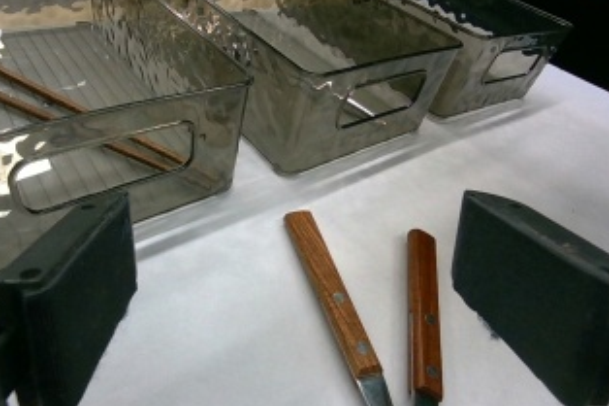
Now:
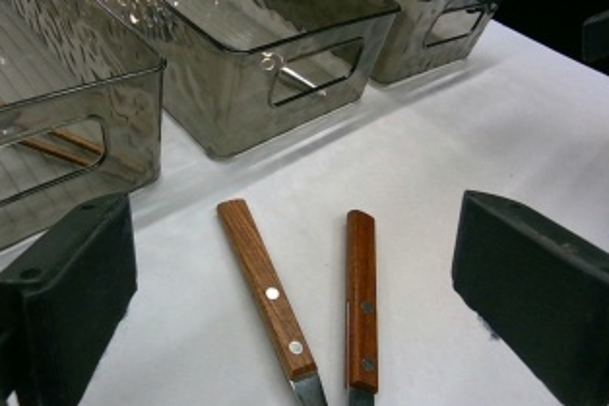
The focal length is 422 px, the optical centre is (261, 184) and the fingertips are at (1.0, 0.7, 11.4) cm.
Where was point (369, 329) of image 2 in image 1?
[433, 339]
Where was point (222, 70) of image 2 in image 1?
[296, 92]
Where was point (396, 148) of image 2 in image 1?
[454, 177]
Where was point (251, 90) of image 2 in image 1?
[321, 111]
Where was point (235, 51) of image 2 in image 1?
[312, 73]
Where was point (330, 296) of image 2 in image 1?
[392, 307]
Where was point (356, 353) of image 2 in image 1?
[420, 361]
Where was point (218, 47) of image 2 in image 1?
[295, 70]
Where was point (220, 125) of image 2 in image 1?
[289, 143]
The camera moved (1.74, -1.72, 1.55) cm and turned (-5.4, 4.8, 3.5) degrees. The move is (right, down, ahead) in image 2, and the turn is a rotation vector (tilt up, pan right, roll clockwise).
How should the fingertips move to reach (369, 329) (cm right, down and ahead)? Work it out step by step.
Match in image 1: (433, 339)
Lens distortion: small
Without the rotation = (433, 339) rotated by (5.4, -4.8, -3.5) degrees = (396, 282)
Disparity in y = 282 - 329 = -47 px
Pixels from centre = 282 - 184 = 98 px
Depth = (focal length · move down - pixels from centre · move ahead) / disparity = (422 · (-1.72) - 98 · 1.55) / (-47) = (-725.84 - 151.9) / (-47) = -877.74 / (-47) = 18.7 cm
Right of the camera = (x - centre x) · depth / focal length = (369 - 261) · 18.7 / 422 = 4.8 cm
Down from the camera = (y - centre y) · depth / focal length = (329 - 184) · 18.7 / 422 = 6.4 cm
From the fingertips = (right, down, depth) - fingertips = (4.8, 6.4, 18.7) - (1.0, 0.7, 11.4) = (3.8, 5.7, 7.3) cm
Would the fingertips close on that exact spot? no
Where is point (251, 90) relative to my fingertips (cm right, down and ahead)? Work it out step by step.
Match in image 1: (321, 111)
Lens distortion: small
Without the rotation = (321, 111) rotated by (5.4, -4.8, -3.5) degrees = (280, 67)
Disparity in x = 280 - 251 = 29 px
Pixels from centre = 280 - 261 = 19 px
Depth = (focal length · move right - pixels from centre · move ahead) / disparity = (422 · 1.74 - 19 · 1.55) / 29 = (734.28 - 29.45) / 29 = 704.83 / 29 = 24.3 cm
Right of the camera = (x - centre x) · depth / focal length = (251 - 261) · 24.3 / 422 = -0.6 cm
Down from the camera = (y - centre y) · depth / focal length = (90 - 184) · 24.3 / 422 = -5.4 cm
From the fingertips = (right, down, depth) - fingertips = (-0.6, -5.4, 24.3) - (1.0, 0.7, 11.4) = (-1.6, -6.1, 12.9) cm
Would the fingertips close on that exact spot? no
